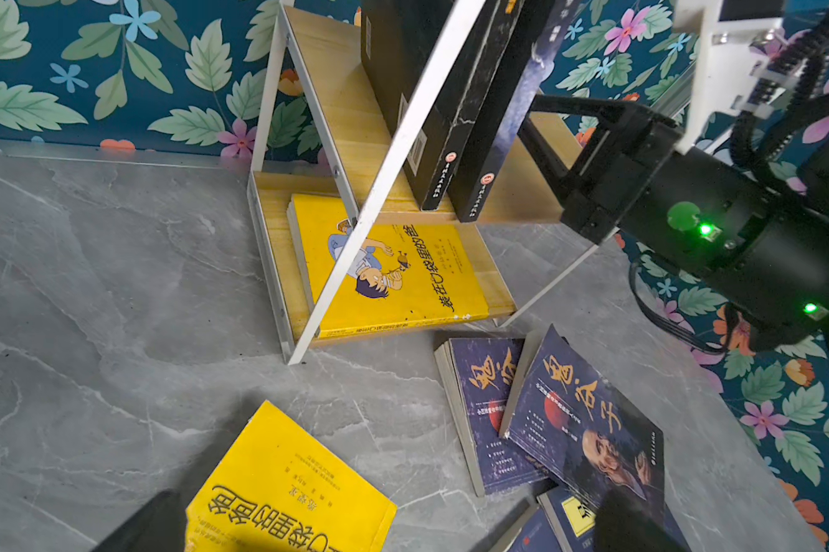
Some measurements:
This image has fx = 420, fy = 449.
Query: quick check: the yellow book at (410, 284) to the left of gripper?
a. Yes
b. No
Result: b. No
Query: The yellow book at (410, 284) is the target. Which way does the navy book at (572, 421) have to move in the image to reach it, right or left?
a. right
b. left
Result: b. left
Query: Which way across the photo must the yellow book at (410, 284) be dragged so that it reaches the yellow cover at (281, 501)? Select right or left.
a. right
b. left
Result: b. left
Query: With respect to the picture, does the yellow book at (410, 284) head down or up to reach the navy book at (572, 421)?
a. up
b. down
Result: b. down
